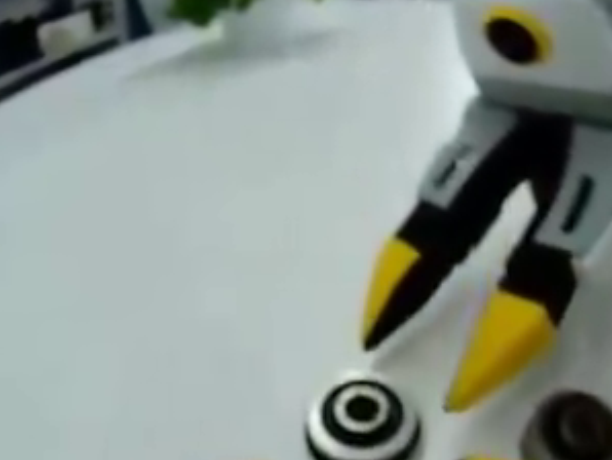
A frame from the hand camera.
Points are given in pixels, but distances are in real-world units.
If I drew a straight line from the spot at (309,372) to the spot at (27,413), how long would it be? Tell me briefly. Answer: Close to 0.151 meters.
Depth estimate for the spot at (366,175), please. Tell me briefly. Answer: The camera is 0.332 meters from the spot at (366,175).
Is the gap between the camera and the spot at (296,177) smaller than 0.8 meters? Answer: Yes.
